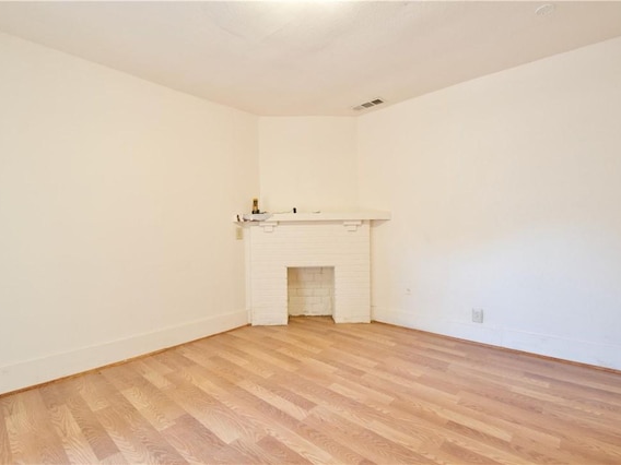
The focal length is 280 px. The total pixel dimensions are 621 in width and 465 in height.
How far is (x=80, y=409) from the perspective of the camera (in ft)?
5.88

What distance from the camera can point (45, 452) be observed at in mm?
1450

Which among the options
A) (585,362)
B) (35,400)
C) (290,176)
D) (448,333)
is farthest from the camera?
(290,176)

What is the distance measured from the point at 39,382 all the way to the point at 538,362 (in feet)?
12.7

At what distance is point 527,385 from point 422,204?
5.89 feet

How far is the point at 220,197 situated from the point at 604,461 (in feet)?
11.1

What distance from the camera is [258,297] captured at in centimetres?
340

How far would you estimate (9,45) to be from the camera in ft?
6.47

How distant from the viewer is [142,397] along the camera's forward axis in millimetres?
1917

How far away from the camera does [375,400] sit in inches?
73.3

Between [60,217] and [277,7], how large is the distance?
219 centimetres

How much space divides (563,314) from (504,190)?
1135 millimetres

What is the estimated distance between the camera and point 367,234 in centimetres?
344

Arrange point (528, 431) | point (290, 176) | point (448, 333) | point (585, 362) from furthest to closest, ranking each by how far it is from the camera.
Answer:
point (290, 176), point (448, 333), point (585, 362), point (528, 431)

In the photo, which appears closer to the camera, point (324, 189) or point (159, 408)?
point (159, 408)

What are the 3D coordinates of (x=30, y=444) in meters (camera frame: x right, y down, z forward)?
(-1.50, 1.13, 1.50)

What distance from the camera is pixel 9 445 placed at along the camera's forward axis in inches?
58.9

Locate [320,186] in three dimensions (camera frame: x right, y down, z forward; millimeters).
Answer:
(129, -592, 3637)

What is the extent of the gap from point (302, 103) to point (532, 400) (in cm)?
324

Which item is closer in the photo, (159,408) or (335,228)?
(159,408)

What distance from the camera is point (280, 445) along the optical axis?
148cm

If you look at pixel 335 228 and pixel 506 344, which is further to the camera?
pixel 335 228

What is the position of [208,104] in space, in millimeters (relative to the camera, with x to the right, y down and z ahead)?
(-1113, -1395, 3082)
